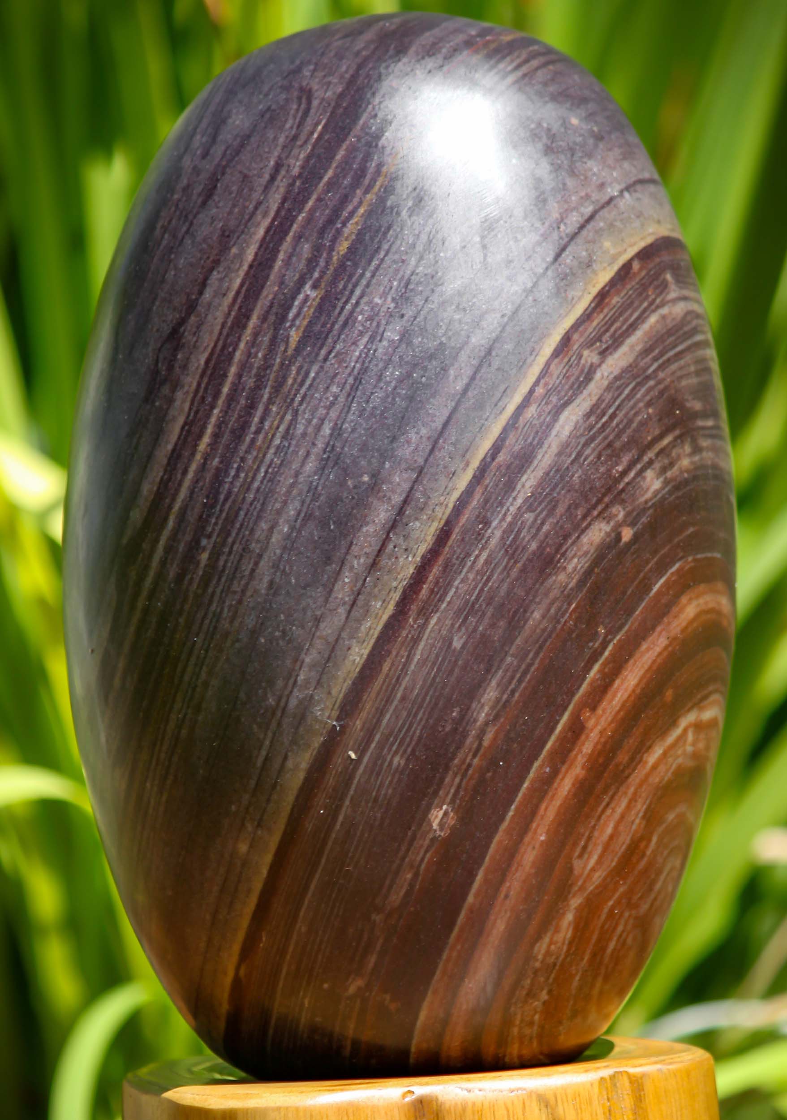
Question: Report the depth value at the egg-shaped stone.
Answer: Approximately 21.3 centimetres

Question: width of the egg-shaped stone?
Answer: Approximately 9.4 centimetres

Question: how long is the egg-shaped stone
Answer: Approximately 14.8 centimetres

